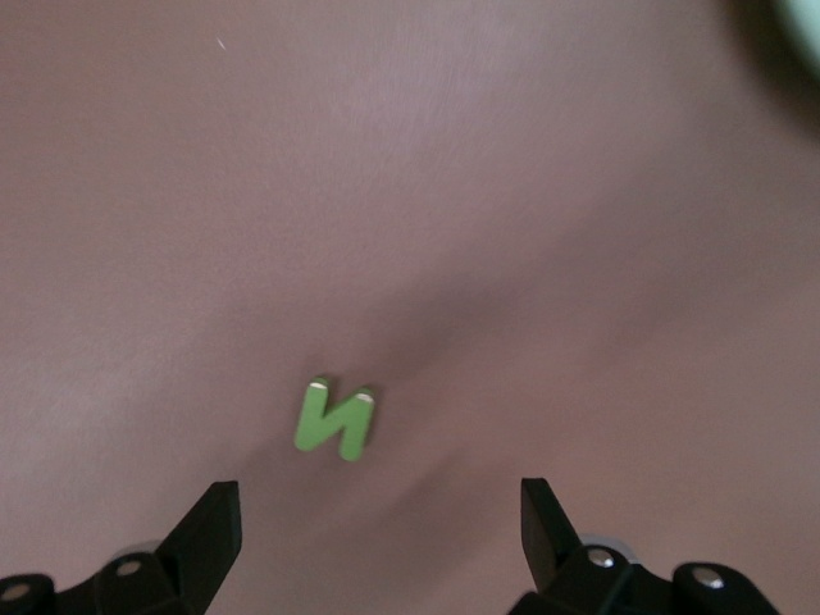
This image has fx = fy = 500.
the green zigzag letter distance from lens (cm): 22
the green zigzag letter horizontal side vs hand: left
